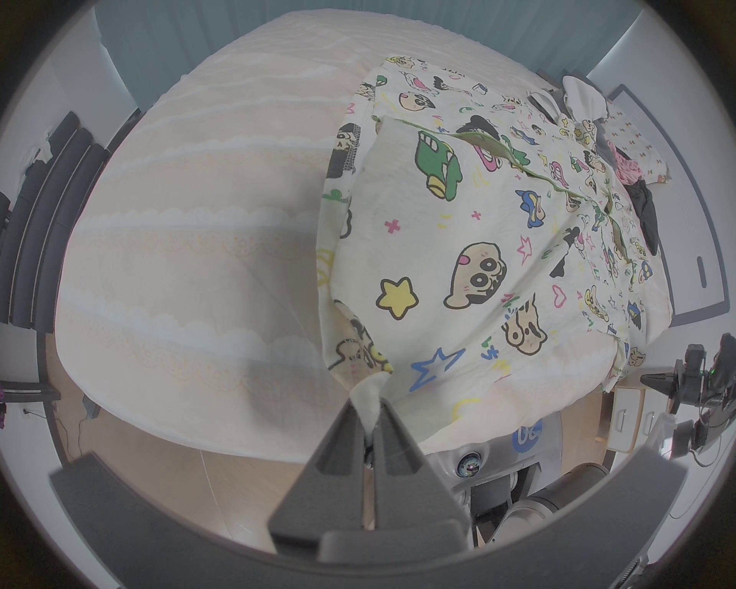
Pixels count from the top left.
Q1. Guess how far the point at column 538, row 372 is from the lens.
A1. ~4.7 in

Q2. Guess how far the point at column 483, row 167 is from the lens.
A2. ~5.1 in

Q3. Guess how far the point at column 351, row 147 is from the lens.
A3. ~5.1 in

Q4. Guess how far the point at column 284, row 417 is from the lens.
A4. ~3.8 in

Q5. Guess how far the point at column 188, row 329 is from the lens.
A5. ~3.7 in

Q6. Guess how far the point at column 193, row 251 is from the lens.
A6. ~4.1 in

